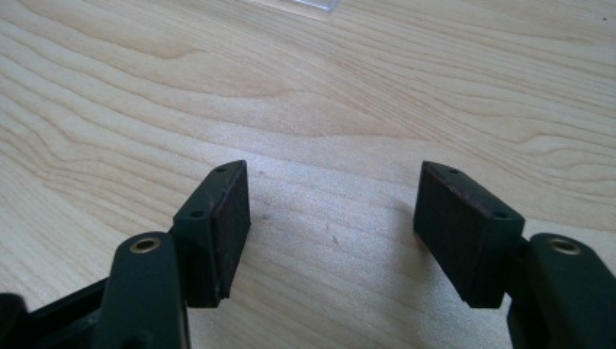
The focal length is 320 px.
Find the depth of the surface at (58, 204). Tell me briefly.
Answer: About 0.113 metres from the camera.
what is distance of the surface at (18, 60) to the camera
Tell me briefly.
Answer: 0.148 metres or so.
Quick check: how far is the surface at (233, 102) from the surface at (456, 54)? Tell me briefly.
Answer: It comes to 0.109 metres.
